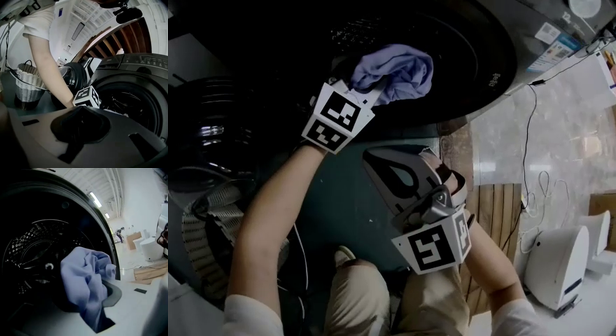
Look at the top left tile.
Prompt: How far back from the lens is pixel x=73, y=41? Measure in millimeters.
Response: 2546 millimeters

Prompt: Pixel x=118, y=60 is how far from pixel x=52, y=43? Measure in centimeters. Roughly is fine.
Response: 260 centimeters

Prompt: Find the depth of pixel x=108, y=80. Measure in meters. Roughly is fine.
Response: 0.25 meters

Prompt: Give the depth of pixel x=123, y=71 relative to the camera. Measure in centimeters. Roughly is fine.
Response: 19 centimeters

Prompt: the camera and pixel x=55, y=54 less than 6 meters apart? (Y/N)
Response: Y

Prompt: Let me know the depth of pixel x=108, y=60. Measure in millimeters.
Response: 307 millimeters

